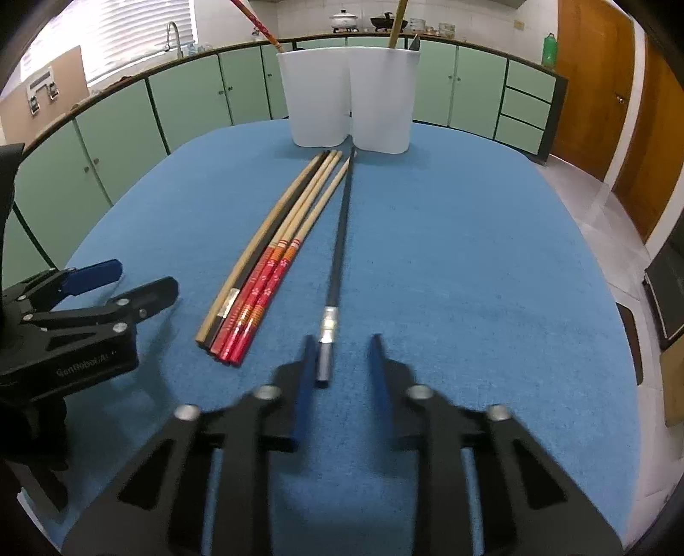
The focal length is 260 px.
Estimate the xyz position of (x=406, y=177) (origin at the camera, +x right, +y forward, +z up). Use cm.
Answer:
(6.1, 23.3, 9.9)

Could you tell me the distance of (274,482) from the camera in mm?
87

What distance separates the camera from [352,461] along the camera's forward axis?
94 millimetres

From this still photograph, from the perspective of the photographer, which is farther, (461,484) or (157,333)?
(157,333)

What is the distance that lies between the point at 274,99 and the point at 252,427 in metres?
2.224

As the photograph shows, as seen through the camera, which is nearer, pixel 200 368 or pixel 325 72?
pixel 200 368

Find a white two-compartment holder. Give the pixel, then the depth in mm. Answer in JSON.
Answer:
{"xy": [349, 99], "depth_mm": 238}

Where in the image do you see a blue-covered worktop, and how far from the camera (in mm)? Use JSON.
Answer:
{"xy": [470, 278], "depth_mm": 155}

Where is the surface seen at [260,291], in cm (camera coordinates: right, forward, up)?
(-4.8, 14.9, -0.6)

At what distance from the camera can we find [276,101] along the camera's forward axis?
1.691 m

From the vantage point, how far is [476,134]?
158.9 cm

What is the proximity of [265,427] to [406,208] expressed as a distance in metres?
0.183

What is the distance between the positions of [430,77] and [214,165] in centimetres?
191.7

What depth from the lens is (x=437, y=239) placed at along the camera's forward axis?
178 millimetres

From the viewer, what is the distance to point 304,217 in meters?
0.195

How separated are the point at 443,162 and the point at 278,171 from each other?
0.595 ft

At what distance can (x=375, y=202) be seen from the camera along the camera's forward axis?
0.206m

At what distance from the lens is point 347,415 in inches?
4.22

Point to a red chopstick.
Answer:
(256, 21)

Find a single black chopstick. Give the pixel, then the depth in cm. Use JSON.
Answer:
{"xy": [339, 239], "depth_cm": 17.5}

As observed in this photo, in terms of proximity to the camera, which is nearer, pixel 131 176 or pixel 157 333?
pixel 157 333
